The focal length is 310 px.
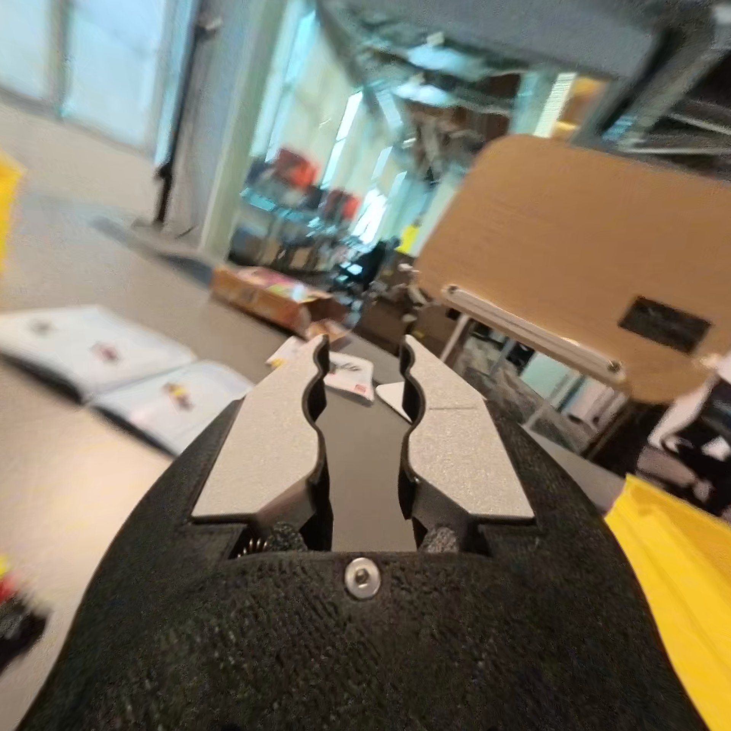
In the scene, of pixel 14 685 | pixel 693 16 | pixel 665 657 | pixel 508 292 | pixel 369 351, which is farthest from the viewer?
pixel 693 16

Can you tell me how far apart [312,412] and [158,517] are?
0.051 metres

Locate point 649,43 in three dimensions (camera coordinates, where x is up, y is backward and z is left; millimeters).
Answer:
(1981, -1887, -1746)

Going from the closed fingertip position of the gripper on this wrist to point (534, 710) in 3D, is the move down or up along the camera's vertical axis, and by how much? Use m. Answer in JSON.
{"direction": "down", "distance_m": 0.056}

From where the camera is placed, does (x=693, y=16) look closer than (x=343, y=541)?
No

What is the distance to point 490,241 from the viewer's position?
1.289 ft

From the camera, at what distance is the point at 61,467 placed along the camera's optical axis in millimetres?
175

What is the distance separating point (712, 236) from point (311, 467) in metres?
0.471

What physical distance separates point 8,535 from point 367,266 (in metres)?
4.212

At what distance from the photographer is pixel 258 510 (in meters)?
0.064

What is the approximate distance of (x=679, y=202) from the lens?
32.9 cm

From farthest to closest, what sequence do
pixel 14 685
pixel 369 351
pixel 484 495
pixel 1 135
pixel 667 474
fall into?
pixel 667 474
pixel 1 135
pixel 369 351
pixel 14 685
pixel 484 495

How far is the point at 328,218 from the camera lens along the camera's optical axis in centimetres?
469.2

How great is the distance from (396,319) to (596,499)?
260.5 cm

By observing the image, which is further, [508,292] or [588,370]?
[508,292]

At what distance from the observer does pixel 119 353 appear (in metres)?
0.266

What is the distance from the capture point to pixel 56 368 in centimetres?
22.0

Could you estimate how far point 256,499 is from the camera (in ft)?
0.218

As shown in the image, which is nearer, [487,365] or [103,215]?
[103,215]

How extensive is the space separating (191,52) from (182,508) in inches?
38.78

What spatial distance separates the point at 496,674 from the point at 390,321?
9.763ft

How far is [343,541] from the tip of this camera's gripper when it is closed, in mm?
142

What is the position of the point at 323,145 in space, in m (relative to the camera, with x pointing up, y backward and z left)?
(3.416, -4.766, 0.654)

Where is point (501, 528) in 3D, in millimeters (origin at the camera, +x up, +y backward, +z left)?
(-33, -61, -27)

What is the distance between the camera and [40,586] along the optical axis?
0.130m

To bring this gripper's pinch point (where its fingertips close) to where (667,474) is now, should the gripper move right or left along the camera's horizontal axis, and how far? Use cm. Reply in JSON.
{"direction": "right", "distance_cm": 284.6}

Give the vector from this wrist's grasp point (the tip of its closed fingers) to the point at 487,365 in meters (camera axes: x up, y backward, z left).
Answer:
(-0.016, -4.384, -1.800)
